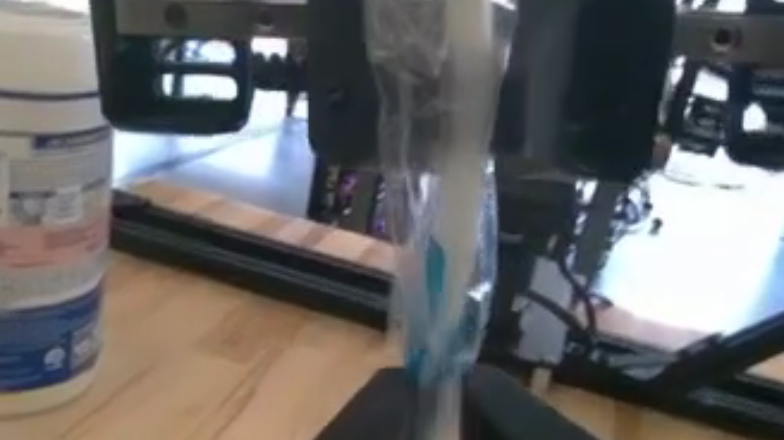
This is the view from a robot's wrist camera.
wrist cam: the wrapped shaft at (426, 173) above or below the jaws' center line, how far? In the gripper frame, the vertical correction needed to align with the wrapped shaft at (426, 173) is 3.0 centimetres up.
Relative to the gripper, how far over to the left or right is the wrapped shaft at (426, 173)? Measured left/right from the fingertips, the wrapped shaft at (426, 173) sits 0.3 centimetres left.
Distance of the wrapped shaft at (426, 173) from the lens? By my estimate, the wrapped shaft at (426, 173) is 10.2 centimetres from the camera.
